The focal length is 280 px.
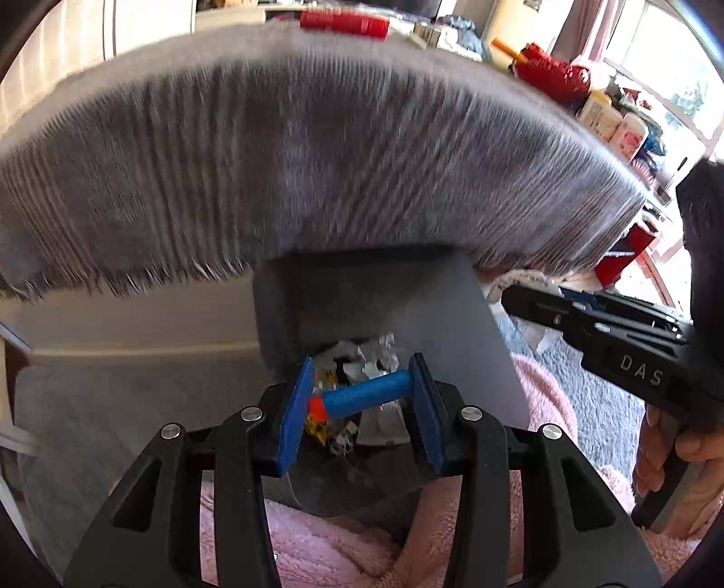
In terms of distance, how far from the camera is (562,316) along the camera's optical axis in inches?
4.32

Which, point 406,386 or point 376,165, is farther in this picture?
point 376,165

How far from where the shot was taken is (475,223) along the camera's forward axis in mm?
214

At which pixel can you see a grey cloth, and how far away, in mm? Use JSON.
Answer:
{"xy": [317, 158], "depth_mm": 131}

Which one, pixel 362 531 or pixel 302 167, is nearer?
pixel 302 167

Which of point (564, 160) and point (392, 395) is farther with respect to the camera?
point (564, 160)

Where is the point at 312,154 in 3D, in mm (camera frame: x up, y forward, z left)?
(70, 128, 25)

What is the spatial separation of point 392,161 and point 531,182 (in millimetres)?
119

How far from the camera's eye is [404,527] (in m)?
0.27

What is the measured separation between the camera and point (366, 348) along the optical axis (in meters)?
0.38

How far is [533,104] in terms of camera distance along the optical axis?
16.7cm

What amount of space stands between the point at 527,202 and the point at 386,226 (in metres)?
0.13

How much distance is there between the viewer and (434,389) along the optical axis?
0.09m

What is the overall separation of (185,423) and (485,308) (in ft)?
1.33

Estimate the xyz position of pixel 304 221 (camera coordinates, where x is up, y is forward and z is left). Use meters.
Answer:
(0.045, 0.171, 0.037)

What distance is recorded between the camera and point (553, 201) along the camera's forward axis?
0.660 feet

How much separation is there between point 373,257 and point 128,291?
21.1cm

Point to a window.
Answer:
(670,68)

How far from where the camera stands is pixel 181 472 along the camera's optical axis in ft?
0.16
